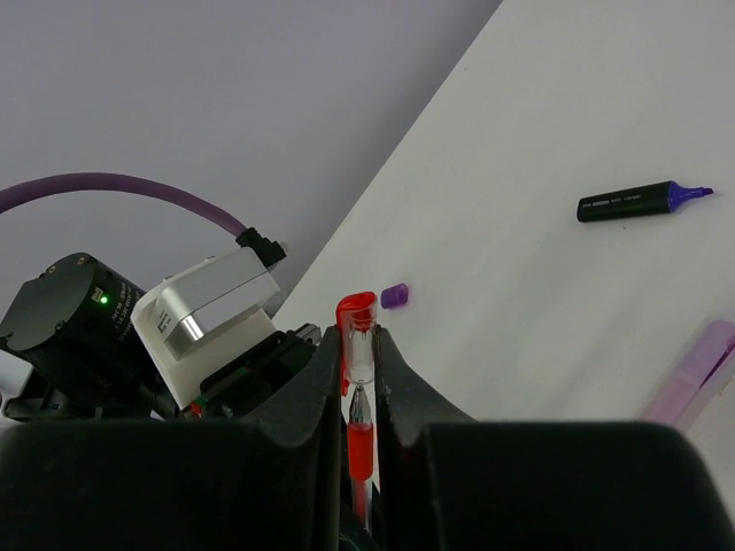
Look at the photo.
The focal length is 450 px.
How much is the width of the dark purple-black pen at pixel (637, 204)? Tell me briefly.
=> 25 mm, roughly.
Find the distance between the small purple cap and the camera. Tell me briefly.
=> Approximately 524 mm.
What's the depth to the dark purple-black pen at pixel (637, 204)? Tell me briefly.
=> Somewhere near 362 mm.
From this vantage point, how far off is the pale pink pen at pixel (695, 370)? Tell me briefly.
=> 285 mm.
